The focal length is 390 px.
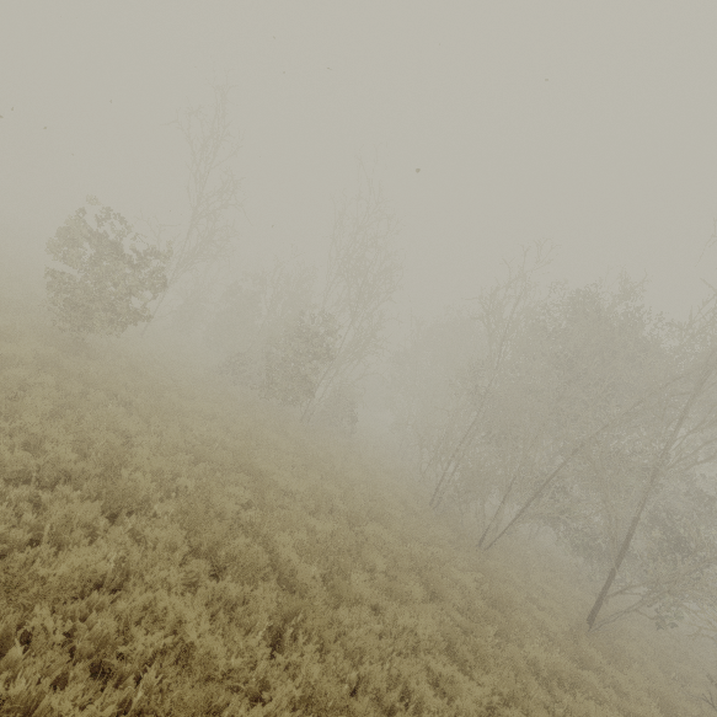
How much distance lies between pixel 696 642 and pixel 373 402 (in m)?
35.0

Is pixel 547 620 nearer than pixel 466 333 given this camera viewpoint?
Yes

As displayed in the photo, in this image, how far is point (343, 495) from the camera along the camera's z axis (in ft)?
38.3

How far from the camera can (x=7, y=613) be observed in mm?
3655

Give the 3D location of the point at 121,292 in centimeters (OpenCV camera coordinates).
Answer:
(-785, -216, 1304)

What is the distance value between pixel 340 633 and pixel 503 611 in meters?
5.80

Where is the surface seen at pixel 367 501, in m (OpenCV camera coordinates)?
(0.29, 4.91, 13.30)

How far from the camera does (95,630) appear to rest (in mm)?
3988

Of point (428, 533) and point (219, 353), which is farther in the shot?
point (219, 353)

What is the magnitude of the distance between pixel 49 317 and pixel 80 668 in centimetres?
1447

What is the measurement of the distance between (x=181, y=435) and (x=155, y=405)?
147 centimetres

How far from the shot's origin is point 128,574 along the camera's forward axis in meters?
5.00

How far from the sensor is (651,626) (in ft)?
53.9

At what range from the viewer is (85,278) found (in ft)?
44.1

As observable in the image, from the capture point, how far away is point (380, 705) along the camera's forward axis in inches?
202

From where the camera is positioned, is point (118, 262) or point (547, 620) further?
point (118, 262)

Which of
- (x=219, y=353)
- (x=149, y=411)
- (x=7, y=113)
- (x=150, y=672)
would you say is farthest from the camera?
(x=7, y=113)

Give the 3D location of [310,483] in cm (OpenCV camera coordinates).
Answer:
(-138, 363, 1120)

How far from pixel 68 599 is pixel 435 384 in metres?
26.1

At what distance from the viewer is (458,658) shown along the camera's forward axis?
21.9 ft

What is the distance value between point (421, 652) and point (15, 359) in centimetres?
1082

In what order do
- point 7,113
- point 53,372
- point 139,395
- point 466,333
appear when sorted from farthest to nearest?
point 7,113 → point 466,333 → point 139,395 → point 53,372

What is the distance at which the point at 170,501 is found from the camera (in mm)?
6777
